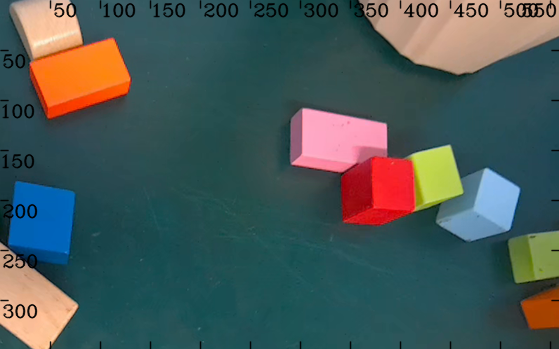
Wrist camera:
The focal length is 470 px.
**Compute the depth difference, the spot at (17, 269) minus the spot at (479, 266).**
-6.5 in.

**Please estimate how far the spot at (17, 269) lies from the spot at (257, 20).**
8.5 in.

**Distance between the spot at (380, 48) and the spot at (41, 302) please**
11.0 in.

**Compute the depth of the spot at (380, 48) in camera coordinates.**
14.8 in.

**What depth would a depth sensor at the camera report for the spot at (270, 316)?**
11.1 in.

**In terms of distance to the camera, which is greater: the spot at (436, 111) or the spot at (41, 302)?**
The spot at (436, 111).

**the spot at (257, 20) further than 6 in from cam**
Yep.

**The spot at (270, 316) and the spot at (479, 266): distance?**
6.3 in.

